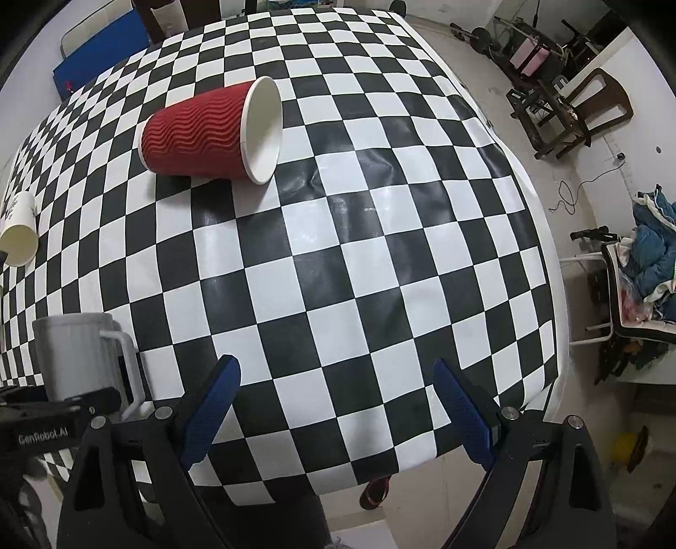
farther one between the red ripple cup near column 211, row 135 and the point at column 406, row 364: The point at column 406, row 364.
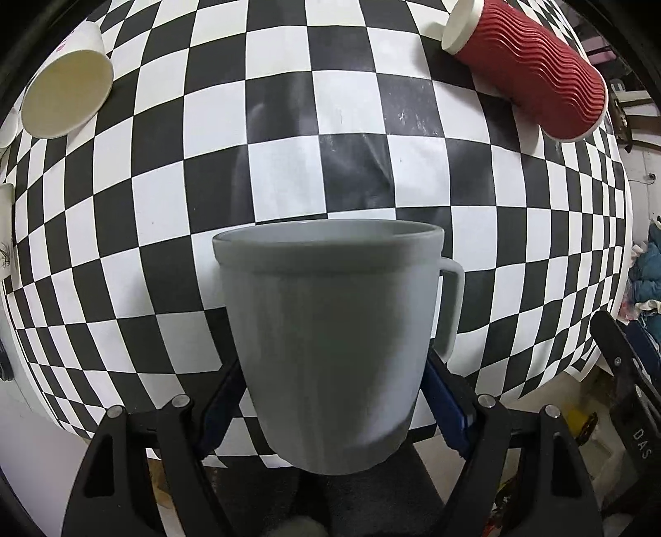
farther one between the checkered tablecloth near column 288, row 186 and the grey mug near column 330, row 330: The checkered tablecloth.
